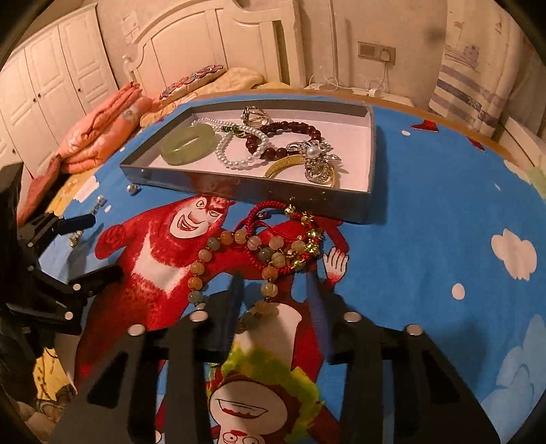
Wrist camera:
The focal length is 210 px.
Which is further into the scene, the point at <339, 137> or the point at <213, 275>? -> the point at <339, 137>
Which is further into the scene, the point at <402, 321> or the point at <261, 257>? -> the point at <261, 257>
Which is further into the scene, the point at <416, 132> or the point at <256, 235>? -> the point at <416, 132>
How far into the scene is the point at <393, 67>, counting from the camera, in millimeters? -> about 633 millimetres
